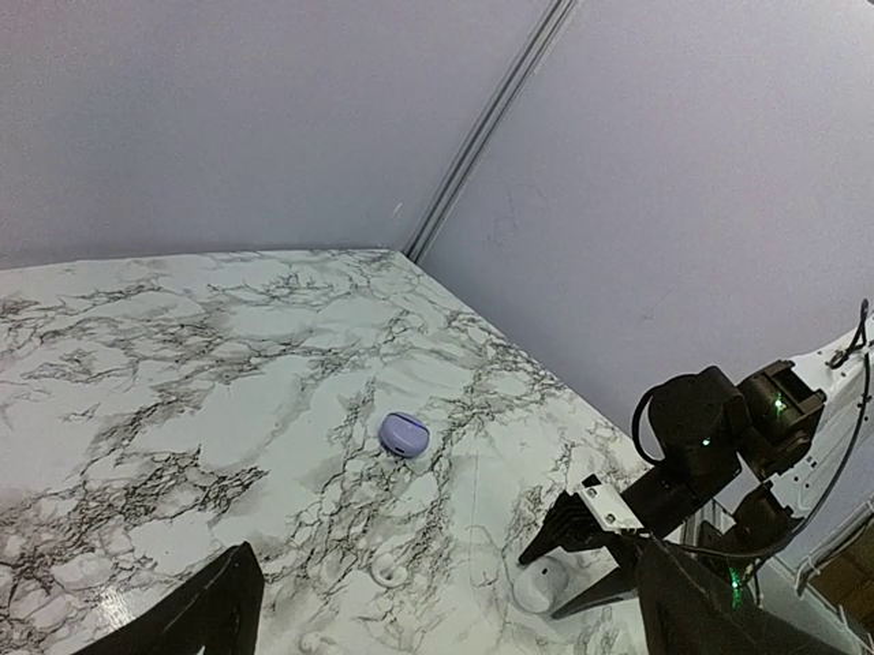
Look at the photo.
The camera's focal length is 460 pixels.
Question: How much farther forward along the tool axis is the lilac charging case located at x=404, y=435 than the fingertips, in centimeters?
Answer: 28.8

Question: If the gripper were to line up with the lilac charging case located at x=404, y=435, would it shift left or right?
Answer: left

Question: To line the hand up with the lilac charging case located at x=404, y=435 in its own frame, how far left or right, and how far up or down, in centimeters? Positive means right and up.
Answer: (-4.0, -17.6)

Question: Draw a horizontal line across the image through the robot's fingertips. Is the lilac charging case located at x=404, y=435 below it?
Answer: no

